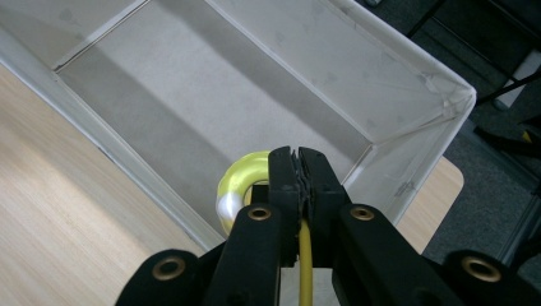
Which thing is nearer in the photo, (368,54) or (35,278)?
(368,54)

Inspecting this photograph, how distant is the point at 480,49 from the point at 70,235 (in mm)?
1824

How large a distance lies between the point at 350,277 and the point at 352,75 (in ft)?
1.163

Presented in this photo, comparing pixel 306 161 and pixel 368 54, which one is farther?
pixel 368 54

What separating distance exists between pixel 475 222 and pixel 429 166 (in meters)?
1.268

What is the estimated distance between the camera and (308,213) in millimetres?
84

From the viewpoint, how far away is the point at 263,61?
0.467m

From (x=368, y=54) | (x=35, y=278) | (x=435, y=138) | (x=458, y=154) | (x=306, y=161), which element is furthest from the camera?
(x=458, y=154)

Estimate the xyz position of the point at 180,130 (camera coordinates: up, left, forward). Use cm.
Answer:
(3.4, 13.7, 42.4)

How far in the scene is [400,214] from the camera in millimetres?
233

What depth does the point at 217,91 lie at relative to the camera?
446 millimetres

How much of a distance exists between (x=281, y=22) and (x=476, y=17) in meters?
1.599

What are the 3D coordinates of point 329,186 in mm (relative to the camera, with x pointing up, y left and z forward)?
(-10, -18, 83)

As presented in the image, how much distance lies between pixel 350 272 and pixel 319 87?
1.357 feet

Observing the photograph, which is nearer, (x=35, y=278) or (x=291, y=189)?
(x=291, y=189)

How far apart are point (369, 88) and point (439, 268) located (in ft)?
1.147

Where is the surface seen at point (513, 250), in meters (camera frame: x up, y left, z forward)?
(-0.430, -1.069, 1.210)

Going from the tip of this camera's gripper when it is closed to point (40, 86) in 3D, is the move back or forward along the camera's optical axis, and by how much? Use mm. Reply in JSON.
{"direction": "forward", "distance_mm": 137}

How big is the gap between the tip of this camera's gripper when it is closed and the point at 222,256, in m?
0.059

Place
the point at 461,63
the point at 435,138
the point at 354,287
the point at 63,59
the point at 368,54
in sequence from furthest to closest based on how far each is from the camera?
the point at 461,63
the point at 63,59
the point at 368,54
the point at 435,138
the point at 354,287

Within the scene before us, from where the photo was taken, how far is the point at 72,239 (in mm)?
378

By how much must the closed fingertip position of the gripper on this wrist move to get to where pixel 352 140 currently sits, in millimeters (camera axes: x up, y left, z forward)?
(26, -126, 339)

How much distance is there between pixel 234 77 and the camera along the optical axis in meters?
0.455

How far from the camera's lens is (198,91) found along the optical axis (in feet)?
1.452

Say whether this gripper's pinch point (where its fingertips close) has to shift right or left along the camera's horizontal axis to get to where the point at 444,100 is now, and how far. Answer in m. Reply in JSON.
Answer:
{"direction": "right", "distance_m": 0.179}

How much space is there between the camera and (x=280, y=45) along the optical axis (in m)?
0.446

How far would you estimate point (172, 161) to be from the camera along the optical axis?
0.412 metres
